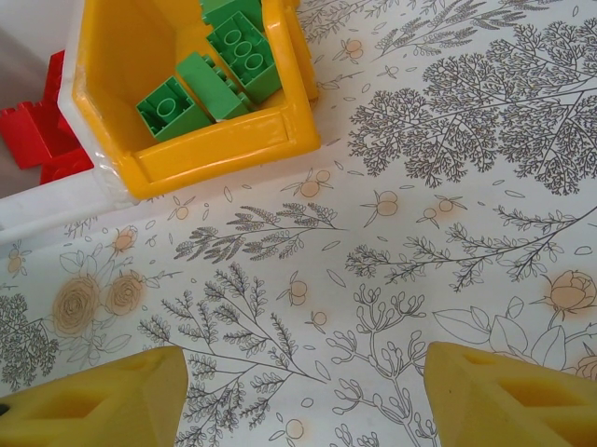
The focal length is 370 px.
[request] If the camera turned toward the white container at 34,25 and badly overshot, from which edge of the view would the white container at 34,25 leave, right or left?
[reply] right
[request] To push the small green lego at 237,41 toward the gripper, which side of it should your hand go on, right or left, as seen from the camera?
[reply] left
